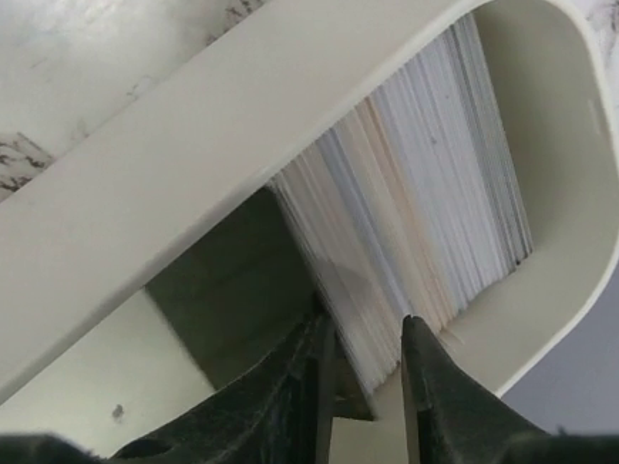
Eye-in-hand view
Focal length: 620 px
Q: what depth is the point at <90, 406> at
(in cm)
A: Looks like 19.7 cm.
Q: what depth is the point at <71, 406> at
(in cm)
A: Looks like 19.4 cm.
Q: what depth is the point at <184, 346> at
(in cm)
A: Looks like 19.8 cm.
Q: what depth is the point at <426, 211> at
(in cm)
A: Looks like 16.1 cm.
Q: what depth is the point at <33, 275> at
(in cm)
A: Looks like 12.5 cm.
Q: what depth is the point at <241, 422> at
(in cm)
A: Looks like 8.4 cm.
